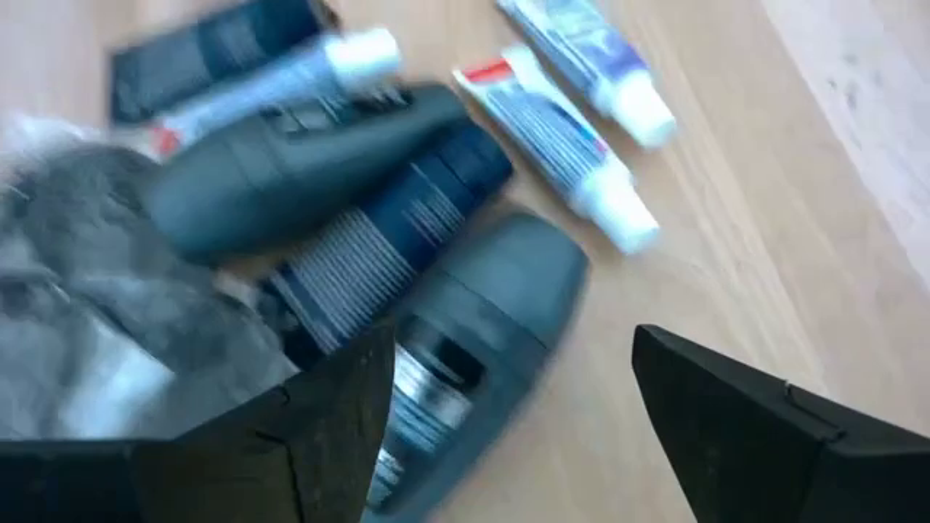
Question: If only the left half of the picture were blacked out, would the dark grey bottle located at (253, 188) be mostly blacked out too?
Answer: Yes

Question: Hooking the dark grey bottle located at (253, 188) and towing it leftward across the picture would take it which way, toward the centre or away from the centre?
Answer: Away from the centre

